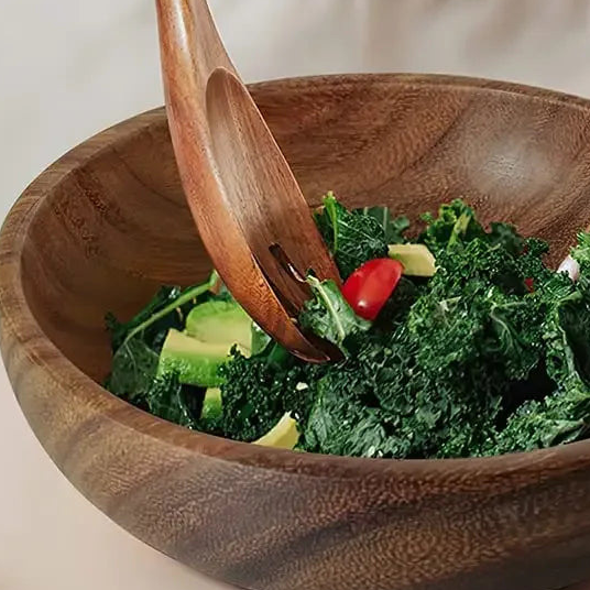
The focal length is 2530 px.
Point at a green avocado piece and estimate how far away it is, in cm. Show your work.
Pixel: (225, 326)
Edges: (187, 314), (268, 340)
Size in pixels = √((268 − 187)² + (340 − 314)²) = 85 px
Physical size ≈ 3.0 cm
Depth = focal length × physical size / size in pixels = 2530 × 3.0 / 85 = 89.3 cm
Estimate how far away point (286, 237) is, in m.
0.906
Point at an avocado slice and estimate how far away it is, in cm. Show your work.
Pixel: (193, 360)
Edges: (160, 353), (224, 364)
Size in pixels = √((224 − 160)² + (364 − 353)²) = 65 px
Physical size ≈ 2.3 cm
Depth = focal length × physical size / size in pixels = 2530 × 2.3 / 65 = 89.5 cm
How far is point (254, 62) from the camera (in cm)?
116.1
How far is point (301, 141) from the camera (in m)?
0.995
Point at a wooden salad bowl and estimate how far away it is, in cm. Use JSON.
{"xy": [361, 500], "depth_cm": 74.1}
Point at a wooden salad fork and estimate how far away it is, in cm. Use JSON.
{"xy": [189, 40], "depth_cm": 87.5}
